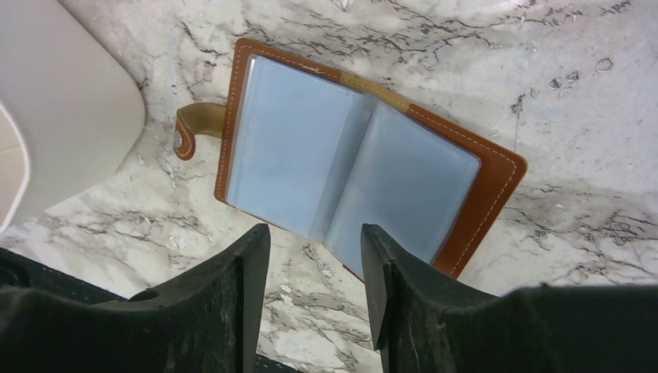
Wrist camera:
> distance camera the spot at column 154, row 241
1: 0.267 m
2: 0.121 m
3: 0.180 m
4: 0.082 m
1: 0.267 m
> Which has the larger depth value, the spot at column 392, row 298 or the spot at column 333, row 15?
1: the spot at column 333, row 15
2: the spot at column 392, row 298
1: the spot at column 333, row 15
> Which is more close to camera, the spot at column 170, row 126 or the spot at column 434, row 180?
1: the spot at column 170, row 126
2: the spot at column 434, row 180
2: the spot at column 434, row 180
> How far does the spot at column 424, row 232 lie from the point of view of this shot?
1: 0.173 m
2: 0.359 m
1: 0.173 m
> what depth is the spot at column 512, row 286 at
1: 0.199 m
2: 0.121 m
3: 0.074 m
1: 0.199 m
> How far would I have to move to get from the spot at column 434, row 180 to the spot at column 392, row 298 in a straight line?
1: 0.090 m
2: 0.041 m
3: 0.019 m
1: 0.090 m
